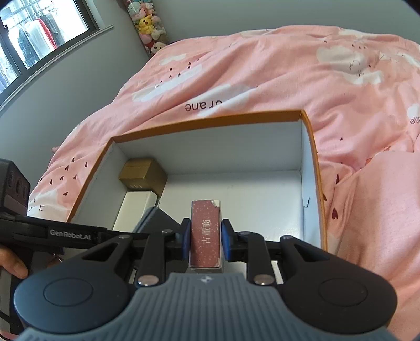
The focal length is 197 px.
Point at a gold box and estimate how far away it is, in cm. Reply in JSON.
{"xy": [143, 174], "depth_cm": 29.6}
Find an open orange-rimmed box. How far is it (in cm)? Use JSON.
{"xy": [313, 157], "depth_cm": 17.0}
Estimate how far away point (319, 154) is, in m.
0.265
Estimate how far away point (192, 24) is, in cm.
149.5
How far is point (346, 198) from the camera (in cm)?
20.2
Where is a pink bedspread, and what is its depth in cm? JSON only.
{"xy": [262, 79], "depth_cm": 36.4}
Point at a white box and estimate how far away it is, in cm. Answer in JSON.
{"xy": [136, 207], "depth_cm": 30.0}
